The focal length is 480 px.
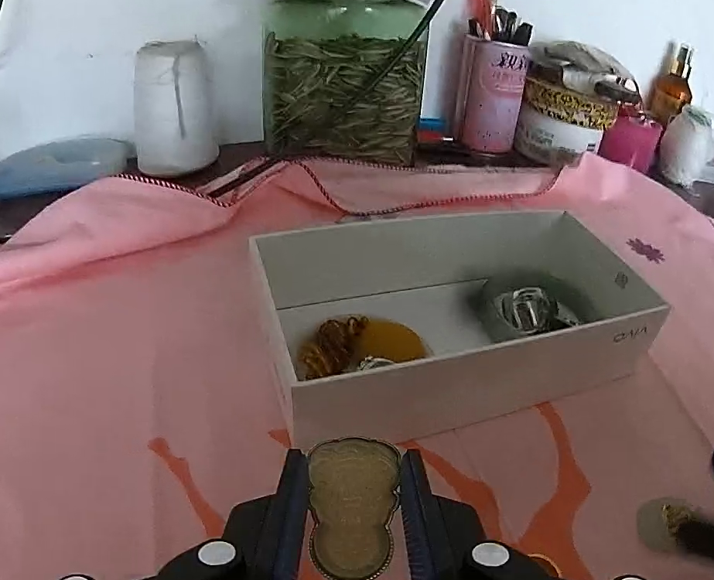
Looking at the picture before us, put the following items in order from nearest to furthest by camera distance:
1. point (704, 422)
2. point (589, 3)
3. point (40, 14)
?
point (704, 422) < point (40, 14) < point (589, 3)

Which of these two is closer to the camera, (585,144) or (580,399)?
(580,399)

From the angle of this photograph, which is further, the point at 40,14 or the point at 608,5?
the point at 608,5

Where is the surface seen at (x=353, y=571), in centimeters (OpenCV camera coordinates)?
(-0.1, 6.8, 10.1)

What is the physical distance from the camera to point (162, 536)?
0.467 feet

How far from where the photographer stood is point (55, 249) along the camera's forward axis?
242 millimetres

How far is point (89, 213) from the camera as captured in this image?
25.0 cm

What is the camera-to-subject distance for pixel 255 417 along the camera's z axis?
0.189m

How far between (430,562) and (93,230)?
0.258 m

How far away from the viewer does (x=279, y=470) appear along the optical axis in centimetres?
17.0

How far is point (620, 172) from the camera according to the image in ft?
1.315

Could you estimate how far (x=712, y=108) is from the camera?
553mm

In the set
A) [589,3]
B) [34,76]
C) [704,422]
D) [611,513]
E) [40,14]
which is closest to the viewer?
[611,513]

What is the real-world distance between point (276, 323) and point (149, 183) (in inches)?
6.22

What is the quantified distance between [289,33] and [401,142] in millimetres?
118

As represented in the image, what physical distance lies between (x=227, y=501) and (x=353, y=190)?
23.3 centimetres

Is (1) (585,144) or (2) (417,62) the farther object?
(1) (585,144)

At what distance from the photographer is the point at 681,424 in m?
0.194

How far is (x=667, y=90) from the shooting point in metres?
0.494

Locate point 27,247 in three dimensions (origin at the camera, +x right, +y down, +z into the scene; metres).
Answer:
(-0.199, -0.031, 0.238)

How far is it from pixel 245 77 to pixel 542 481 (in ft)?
1.347

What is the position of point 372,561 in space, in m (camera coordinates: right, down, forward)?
(0.004, 0.066, 0.102)

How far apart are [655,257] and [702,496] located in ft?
0.711
